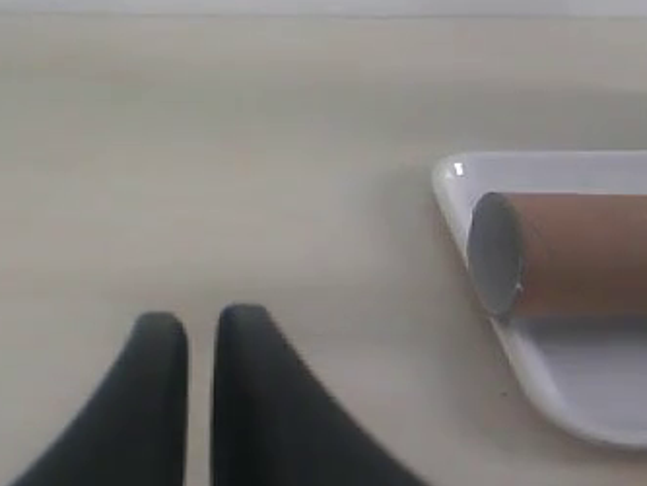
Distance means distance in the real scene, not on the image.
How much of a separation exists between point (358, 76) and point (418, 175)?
11.7 cm

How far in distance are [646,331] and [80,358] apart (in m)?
0.236

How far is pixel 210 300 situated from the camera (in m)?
0.421

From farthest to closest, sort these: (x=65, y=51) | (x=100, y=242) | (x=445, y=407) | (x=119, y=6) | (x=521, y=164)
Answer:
(x=119, y=6) > (x=65, y=51) > (x=521, y=164) > (x=100, y=242) > (x=445, y=407)

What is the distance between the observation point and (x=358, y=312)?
423mm

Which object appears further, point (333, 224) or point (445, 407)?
point (333, 224)

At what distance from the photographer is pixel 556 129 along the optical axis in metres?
0.571

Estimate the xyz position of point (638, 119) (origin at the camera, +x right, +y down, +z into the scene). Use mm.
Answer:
(182, -74, 589)

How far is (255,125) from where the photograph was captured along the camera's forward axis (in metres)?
0.548

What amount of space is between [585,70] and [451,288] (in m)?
0.258

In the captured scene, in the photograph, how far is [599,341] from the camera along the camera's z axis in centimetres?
42.3

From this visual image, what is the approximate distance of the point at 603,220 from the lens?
40.2cm

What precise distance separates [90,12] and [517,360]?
407mm

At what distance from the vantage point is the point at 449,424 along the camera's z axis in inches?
14.84

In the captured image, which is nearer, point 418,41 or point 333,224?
point 333,224

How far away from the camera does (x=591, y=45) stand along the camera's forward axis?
67.1 centimetres

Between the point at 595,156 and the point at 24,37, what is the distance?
0.367 m

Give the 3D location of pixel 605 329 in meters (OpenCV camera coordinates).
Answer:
(0.117, 0.035, 0.429)

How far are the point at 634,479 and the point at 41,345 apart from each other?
8.98 inches

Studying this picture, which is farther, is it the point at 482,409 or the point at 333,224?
the point at 333,224

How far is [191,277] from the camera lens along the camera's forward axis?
0.432 metres

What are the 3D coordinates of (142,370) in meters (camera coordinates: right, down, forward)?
(-0.018, 0.013, 0.097)

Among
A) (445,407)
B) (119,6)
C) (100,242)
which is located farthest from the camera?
(119,6)
